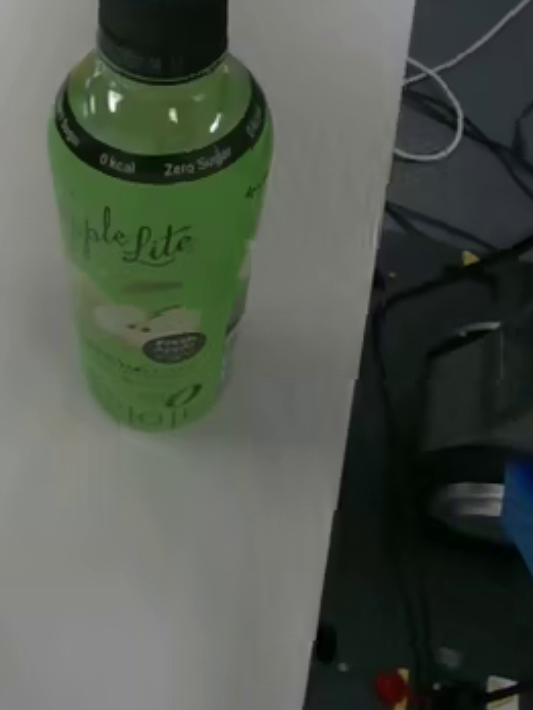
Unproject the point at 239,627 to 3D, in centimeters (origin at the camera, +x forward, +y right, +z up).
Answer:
(30.9, -1.0, -9.9)

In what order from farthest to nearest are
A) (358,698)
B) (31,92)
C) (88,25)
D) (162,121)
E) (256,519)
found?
(358,698) > (88,25) > (31,92) > (256,519) > (162,121)

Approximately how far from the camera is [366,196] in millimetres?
408

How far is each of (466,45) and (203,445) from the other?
57.56 inches

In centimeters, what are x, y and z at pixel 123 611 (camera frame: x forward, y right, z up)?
(30.6, -5.3, -9.4)

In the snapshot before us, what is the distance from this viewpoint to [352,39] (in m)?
0.463

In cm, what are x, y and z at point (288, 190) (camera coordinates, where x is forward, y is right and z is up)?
(40.6, 1.1, 8.4)

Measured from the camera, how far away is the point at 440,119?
1.467m

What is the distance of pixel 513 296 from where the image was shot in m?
1.035

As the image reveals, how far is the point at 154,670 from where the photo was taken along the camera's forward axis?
299mm

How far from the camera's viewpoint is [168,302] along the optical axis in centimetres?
24.2

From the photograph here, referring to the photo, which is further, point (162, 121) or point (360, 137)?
point (360, 137)

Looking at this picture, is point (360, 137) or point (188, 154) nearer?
point (188, 154)

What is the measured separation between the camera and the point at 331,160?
0.418m

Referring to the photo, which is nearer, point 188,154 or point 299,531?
point 188,154

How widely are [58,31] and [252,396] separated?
0.251 metres

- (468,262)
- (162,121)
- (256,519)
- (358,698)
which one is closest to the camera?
(162,121)

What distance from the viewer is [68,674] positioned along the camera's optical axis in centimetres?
29.5

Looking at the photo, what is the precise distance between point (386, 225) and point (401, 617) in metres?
0.689

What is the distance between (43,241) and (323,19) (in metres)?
0.226

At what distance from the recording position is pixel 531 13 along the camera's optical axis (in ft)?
5.352

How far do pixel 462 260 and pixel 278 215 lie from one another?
734mm

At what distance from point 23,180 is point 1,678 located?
0.739 ft
